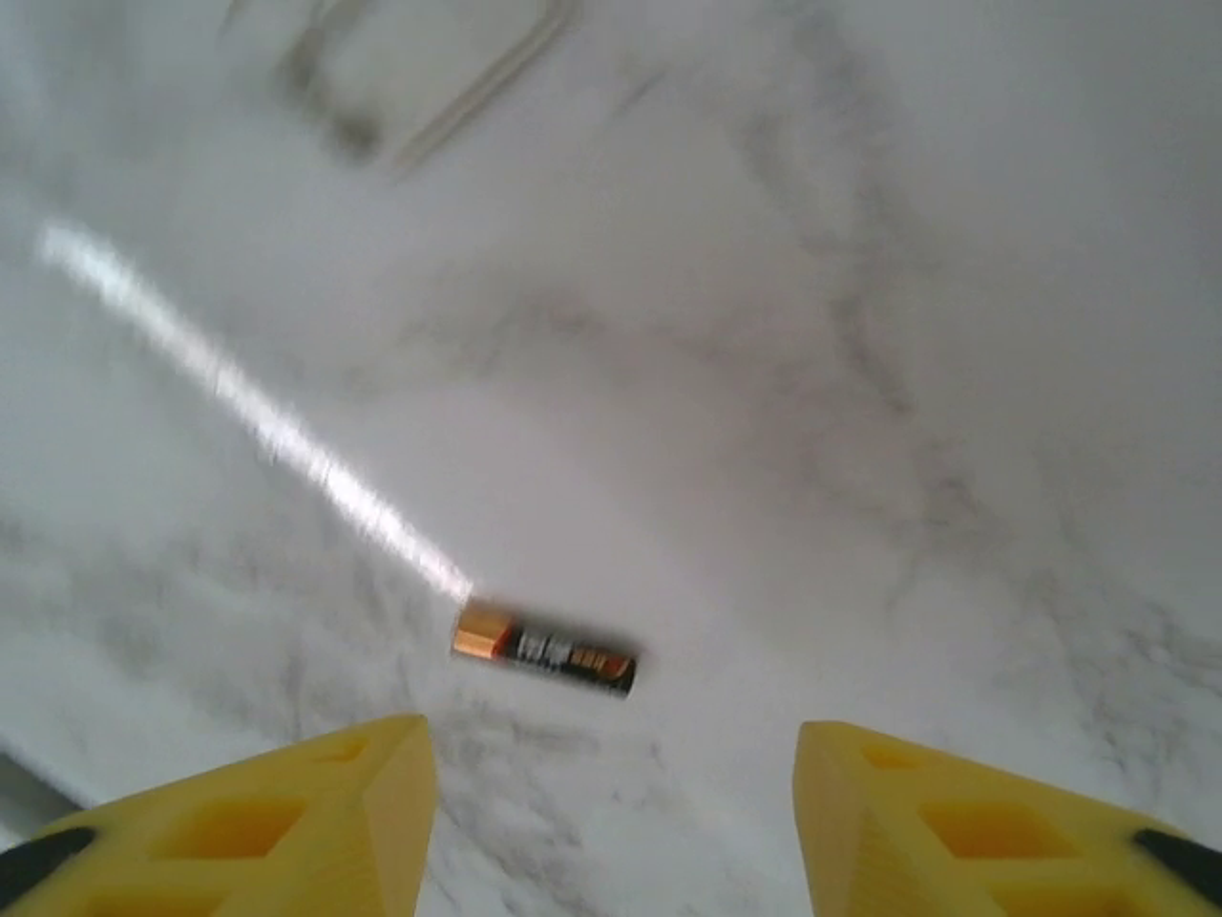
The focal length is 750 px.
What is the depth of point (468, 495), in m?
0.171
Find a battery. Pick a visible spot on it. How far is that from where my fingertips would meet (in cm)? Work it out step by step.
Where the fingertips would meet: pixel (615, 754), depth ≈ 9.3 cm
Battery: pixel (545, 656), depth ≈ 17.3 cm
Ahead = object depth − fingertip depth = 17.3 − 9.3 = 8.0 cm
Right of the fingertips ≈ -1.6 cm
Down from the fingertips ≈ 0.8 cm
Straight-line distance = √(ahead² + right² + down²) = √(8.0² + (-1.6)² + 0.8²) = 8.2 cm
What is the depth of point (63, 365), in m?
0.162
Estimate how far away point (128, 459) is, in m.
0.168
